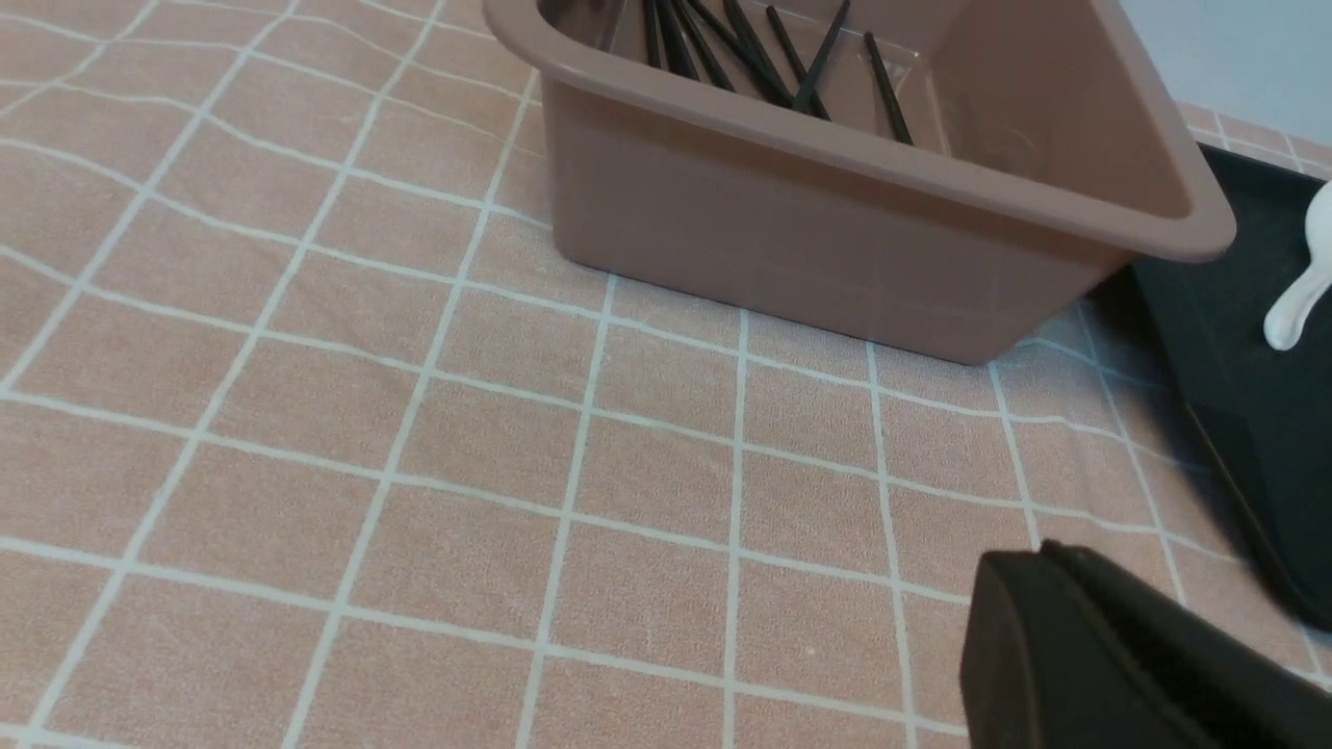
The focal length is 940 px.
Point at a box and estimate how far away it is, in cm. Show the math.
Pixel: (811, 228)
Edge pixels: (551, 182), (1215, 182)
Apparent size = 1215 - 551 = 664 px
True size ≈ 20.8 cm
Distance = focal length · true size / apparent size = 940 · 20.8 / 664 = 29.4 cm
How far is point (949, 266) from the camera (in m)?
0.291
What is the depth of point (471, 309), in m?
0.296
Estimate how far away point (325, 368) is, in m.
0.266
